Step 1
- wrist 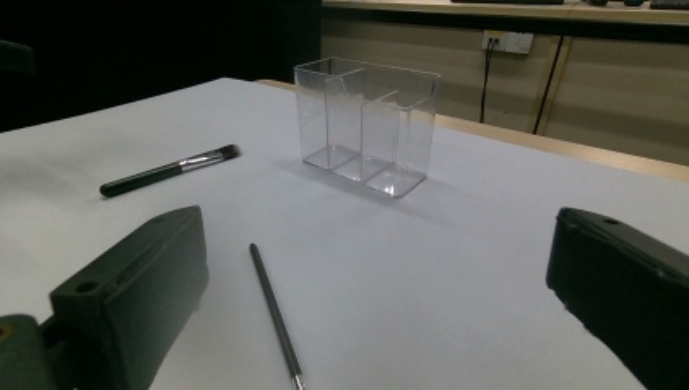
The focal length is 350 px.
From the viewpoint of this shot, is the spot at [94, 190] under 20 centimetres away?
nope
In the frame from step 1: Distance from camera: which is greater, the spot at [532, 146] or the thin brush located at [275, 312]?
the spot at [532, 146]
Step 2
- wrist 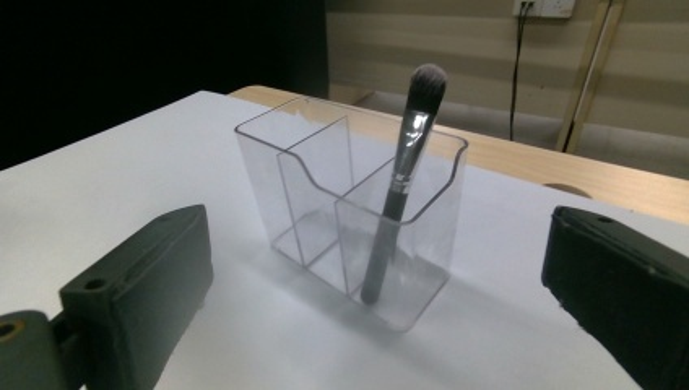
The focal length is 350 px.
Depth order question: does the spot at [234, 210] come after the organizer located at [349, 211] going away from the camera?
yep
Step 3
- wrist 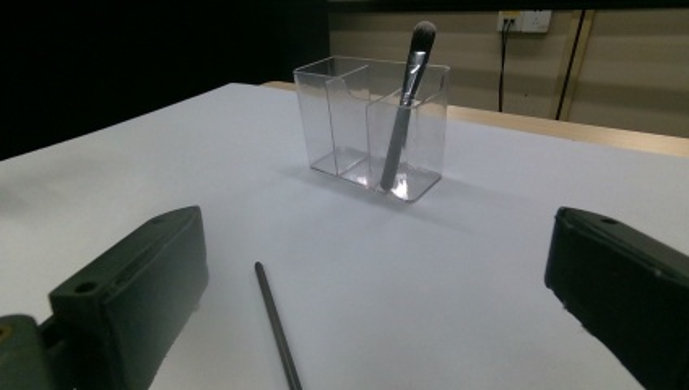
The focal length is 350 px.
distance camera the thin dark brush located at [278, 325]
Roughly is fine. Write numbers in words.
twenty-one centimetres
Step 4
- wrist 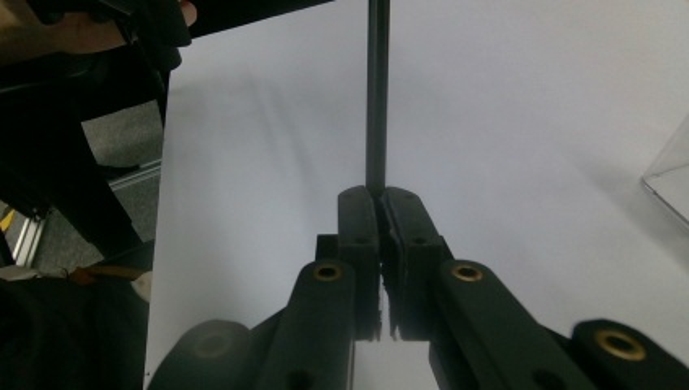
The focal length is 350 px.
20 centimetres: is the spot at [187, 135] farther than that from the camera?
yep
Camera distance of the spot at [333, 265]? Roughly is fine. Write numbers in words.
seven centimetres
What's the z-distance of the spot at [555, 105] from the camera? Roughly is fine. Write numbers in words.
twenty-seven centimetres
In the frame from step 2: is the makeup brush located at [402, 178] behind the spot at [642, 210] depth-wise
nope
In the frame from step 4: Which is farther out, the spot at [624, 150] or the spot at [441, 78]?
the spot at [441, 78]
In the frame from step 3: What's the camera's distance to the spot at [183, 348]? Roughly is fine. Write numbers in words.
twenty centimetres
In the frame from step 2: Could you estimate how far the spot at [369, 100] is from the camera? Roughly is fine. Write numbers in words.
two hundred nine centimetres
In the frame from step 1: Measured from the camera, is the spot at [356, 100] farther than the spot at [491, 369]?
yep
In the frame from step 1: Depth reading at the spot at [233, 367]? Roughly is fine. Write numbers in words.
nineteen centimetres
